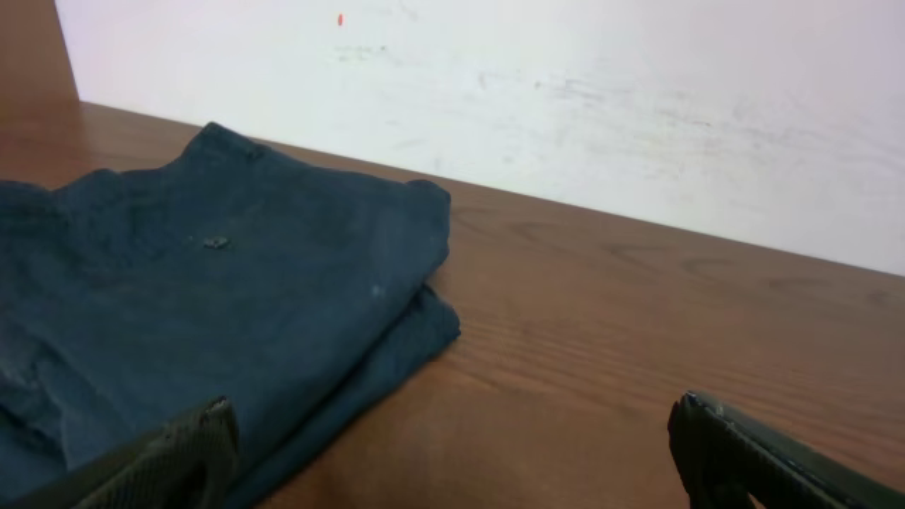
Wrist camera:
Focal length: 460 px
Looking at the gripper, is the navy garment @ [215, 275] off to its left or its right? left
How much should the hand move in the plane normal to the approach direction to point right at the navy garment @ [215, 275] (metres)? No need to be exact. 0.14 to the left / 0.05 down
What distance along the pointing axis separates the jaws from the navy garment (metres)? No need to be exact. 0.16
